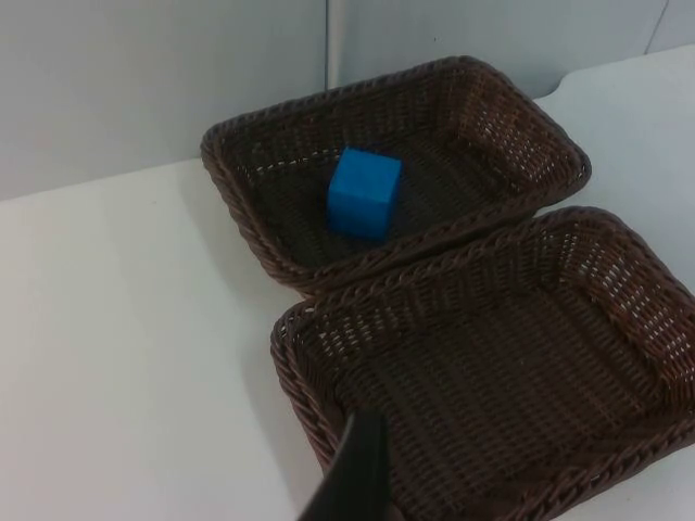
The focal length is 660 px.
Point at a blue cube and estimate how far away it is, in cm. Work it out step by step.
Pixel: (363, 192)
Endpoints: (352, 236), (372, 153)
Apparent size = √((372 − 352)² + (236 − 153)²) = 85 px
Real size ≈ 7.1 cm
Distance from the camera = focal length × real size / apparent size = 660 × 7.1 / 85 = 55.1 cm
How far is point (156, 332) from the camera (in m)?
0.52
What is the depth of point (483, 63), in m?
0.64
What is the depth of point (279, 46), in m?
0.58
